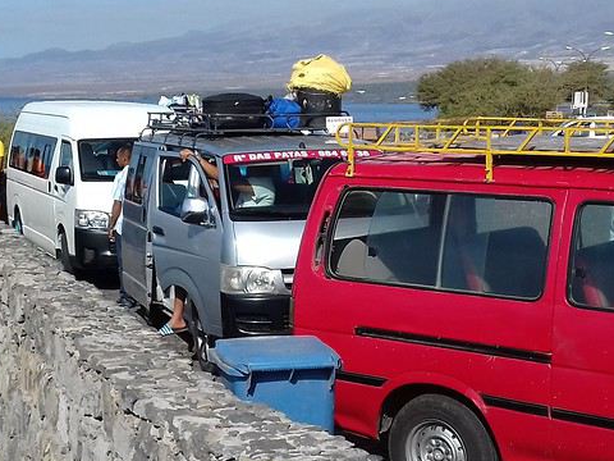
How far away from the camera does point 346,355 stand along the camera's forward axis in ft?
26.5

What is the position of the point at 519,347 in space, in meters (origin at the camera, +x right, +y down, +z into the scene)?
(1.14, 0.63, 7.27)

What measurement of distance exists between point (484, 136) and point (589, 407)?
2356 mm

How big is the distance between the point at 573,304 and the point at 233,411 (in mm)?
2164

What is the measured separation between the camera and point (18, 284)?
9.83 meters

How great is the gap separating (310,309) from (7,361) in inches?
119

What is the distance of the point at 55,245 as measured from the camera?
17.2 m

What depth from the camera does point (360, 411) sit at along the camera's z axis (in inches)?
314

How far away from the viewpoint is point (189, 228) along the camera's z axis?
443 inches

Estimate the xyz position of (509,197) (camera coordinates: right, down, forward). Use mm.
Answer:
(1131, -182, 7548)

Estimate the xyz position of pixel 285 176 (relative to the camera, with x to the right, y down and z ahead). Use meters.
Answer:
(-0.18, -0.46, 11.51)

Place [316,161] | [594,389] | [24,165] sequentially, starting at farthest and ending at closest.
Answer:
1. [24,165]
2. [316,161]
3. [594,389]

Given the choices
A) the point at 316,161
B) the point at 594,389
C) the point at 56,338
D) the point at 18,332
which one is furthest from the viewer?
the point at 316,161

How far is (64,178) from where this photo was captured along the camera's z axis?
16366 millimetres

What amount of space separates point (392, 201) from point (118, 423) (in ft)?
7.60

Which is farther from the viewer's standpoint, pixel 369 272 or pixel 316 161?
pixel 316 161

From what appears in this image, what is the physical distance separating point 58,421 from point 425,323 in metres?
2.30

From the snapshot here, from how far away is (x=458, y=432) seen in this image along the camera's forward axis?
751 cm

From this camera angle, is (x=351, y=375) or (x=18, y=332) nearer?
(x=351, y=375)

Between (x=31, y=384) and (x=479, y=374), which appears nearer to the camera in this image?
(x=479, y=374)

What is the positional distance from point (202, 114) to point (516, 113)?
55031 mm

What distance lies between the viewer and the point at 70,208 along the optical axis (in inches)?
646

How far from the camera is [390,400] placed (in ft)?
25.9
